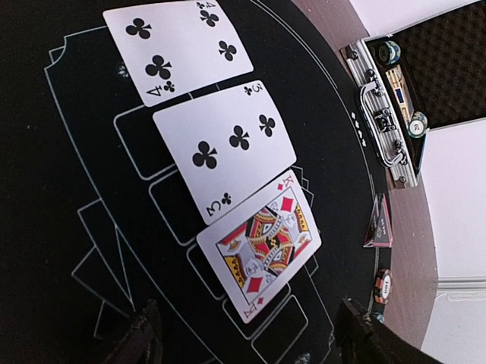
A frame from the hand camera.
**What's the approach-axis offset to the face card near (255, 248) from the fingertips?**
approx. 2.1 inches

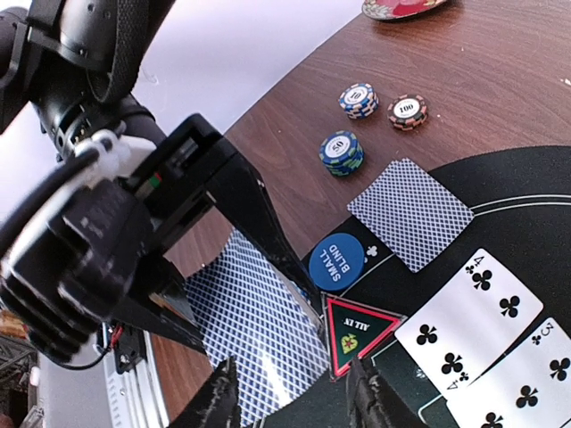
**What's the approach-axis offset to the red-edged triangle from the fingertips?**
approx. 3.6 inches

